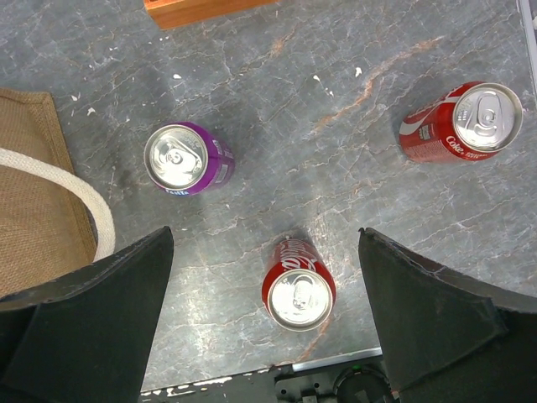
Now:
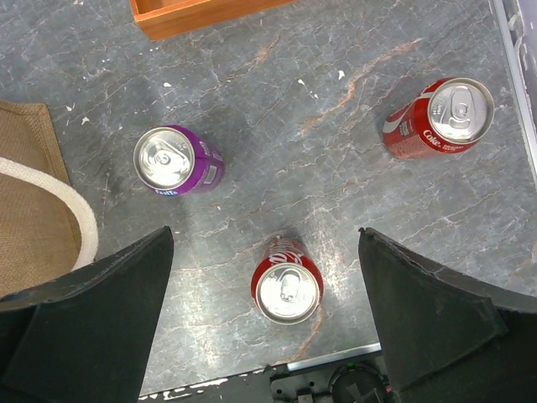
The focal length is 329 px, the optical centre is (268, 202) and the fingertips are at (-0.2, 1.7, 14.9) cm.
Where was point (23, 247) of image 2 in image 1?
[42, 244]
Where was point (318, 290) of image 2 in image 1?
[331, 296]
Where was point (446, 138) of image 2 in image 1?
[470, 145]
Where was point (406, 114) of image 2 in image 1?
[428, 118]
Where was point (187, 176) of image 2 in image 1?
[199, 176]
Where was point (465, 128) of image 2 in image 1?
[491, 136]
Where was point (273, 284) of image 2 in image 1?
[285, 289]
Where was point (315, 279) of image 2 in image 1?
[328, 285]
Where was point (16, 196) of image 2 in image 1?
[29, 191]
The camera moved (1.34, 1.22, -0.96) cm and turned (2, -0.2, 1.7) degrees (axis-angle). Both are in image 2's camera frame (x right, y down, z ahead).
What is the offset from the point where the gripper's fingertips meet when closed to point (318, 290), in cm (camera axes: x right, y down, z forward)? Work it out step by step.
Same point in image 1: (331, 296)
Lens distortion: small
With the camera's turn undone = (331, 296) rotated by (-2, 0.2, -1.7) degrees = (336, 307)
Shift in x = 336 - 318 = 18 px
Pixels from centre = 336 - 268 = 68 px
Depth = (focal length * move right - pixels from centre * move ahead) / shift = (329 * 1.34 - 68 * (-0.96)) / 18 = (440.86 - (-65.28)) / 18 = 506.14 / 18 = 28.1 cm
Right of the camera = (x - centre x) * depth / focal length = (318 - 268) * 28.1 / 329 = 4.3 cm
Down from the camera = (y - centre y) * depth / focal length = (290 - 202) * 28.1 / 329 = 7.5 cm
Offset = (right, down, depth) - fingertips = (4.3, 7.5, 28.1) - (-0.2, 1.7, 14.9) = (4.5, 5.8, 13.2) cm
If I closed now, would that point be between the fingertips? no
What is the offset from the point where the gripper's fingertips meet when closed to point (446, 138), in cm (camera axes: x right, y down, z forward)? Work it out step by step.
Same point in image 1: (470, 145)
Lens distortion: small
With the camera's turn undone = (470, 145) rotated by (-2, 0.2, -1.7) degrees = (469, 151)
Shift in x = 469 - 446 = 23 px
Pixels from centre = 469 - 268 = 201 px
Depth = (focal length * move right - pixels from centre * move ahead) / shift = (329 * 1.34 - 201 * (-0.96)) / 23 = (440.86 - (-192.96)) / 23 = 633.82 / 23 = 27.6 cm
Right of the camera: about 15.2 cm
Down from the camera: about -5.5 cm
Offset = (right, down, depth) - fingertips = (15.2, -5.5, 27.6) - (-0.2, 1.7, 14.9) = (15.4, -7.2, 12.7) cm
If I closed now, would that point be between the fingertips? no
